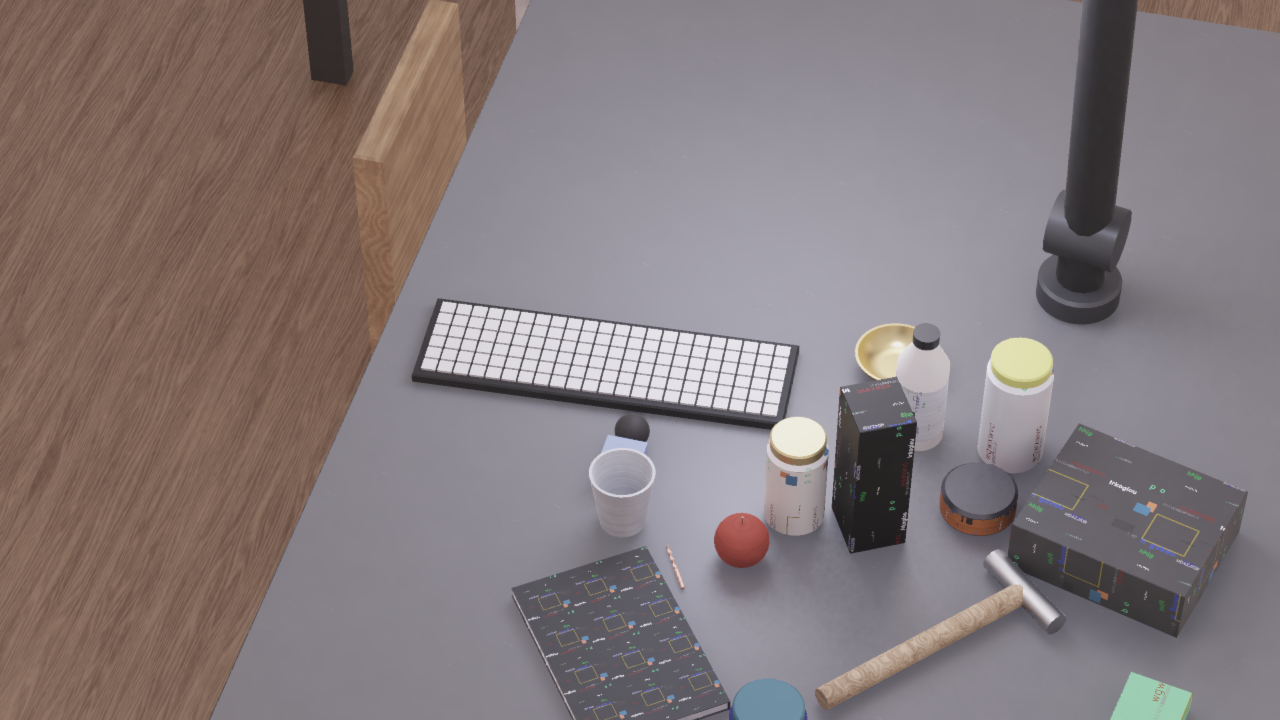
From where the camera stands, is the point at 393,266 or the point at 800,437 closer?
the point at 800,437

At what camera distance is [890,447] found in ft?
10.041

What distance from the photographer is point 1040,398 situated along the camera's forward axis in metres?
3.168

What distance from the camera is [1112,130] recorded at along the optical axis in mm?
3195

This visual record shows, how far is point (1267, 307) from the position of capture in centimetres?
344.0

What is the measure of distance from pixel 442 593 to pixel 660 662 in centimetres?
25.8

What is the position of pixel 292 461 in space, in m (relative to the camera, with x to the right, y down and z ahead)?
(-0.521, 0.152, 4.338)

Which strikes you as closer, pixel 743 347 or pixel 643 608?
pixel 643 608

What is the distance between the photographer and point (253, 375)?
4464 mm

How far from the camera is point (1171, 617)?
3071mm

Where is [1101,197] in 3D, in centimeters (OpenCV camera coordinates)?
(52.3, -18.4, 328.4)

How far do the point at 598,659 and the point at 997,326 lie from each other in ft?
2.266

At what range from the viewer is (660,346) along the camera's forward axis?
132.88 inches

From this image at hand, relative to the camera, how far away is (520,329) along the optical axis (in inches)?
133.49

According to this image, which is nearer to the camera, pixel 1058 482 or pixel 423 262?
pixel 1058 482

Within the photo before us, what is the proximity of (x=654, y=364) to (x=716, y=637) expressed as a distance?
39.9 cm

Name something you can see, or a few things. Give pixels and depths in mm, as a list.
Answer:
- box (1127,529): 3105 mm
- ball (632,427): 3253 mm

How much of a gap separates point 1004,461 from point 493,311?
63.0cm
